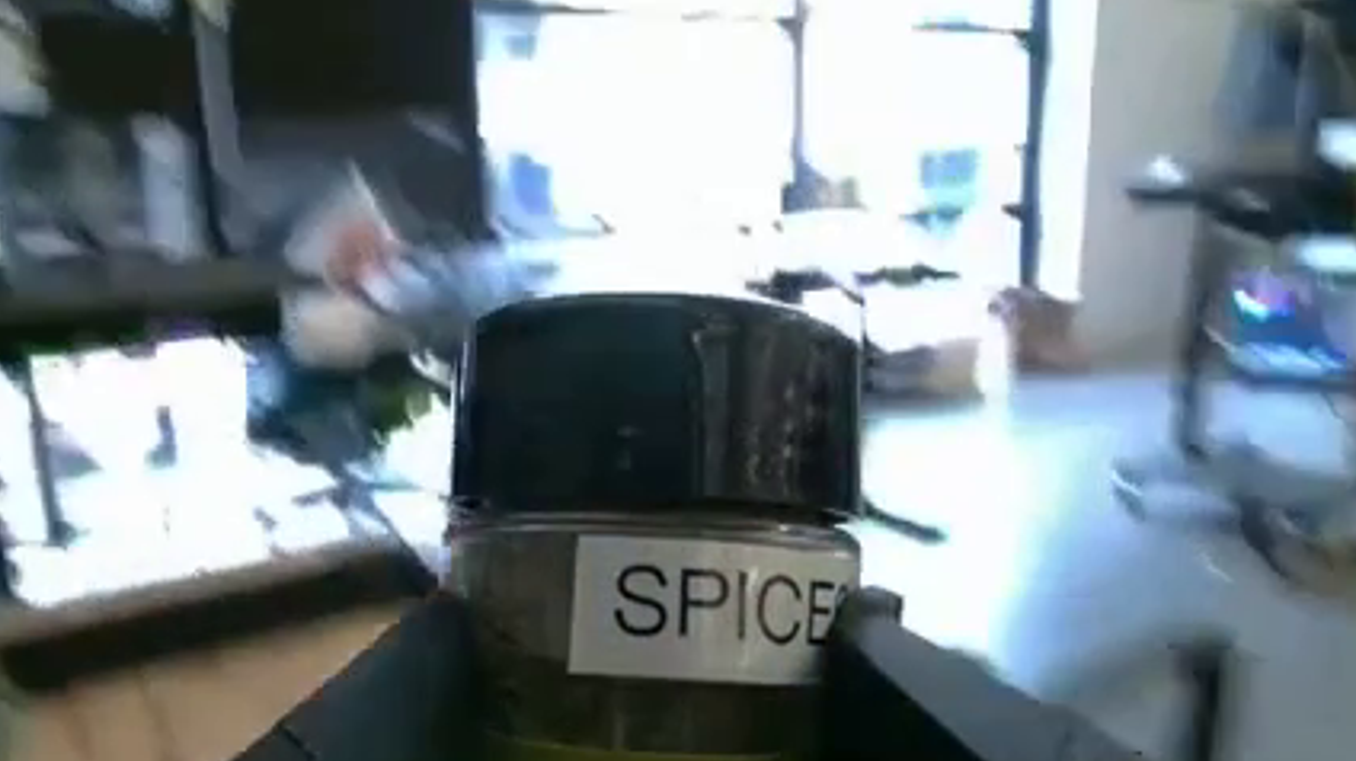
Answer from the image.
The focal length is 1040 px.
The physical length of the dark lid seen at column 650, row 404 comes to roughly four centimetres.
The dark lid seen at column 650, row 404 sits nine centimetres from the camera.
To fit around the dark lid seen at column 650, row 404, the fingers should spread two centimetres.
